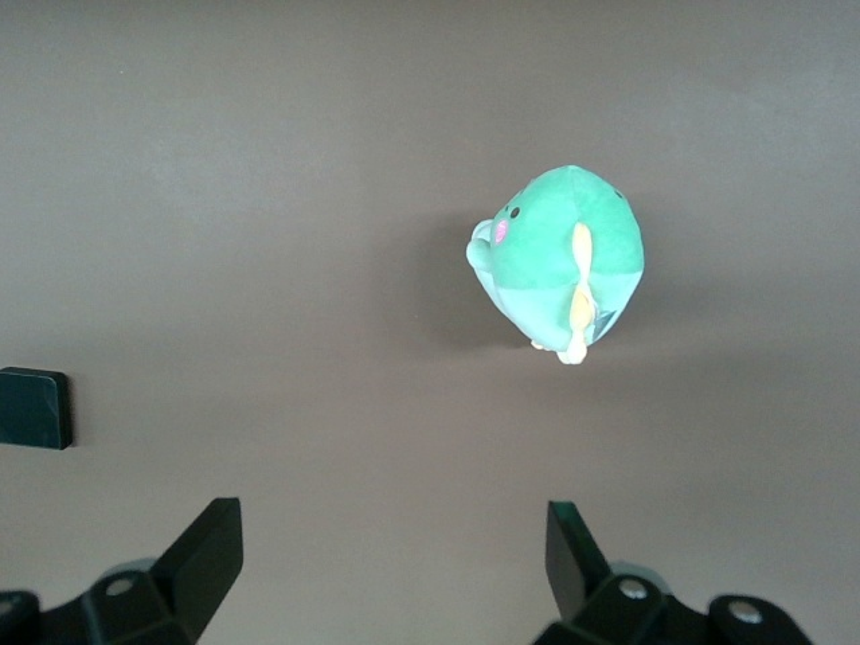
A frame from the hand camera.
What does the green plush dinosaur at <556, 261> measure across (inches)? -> Looks like 4.3in.
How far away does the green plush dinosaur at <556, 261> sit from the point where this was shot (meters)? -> Close to 0.328m.
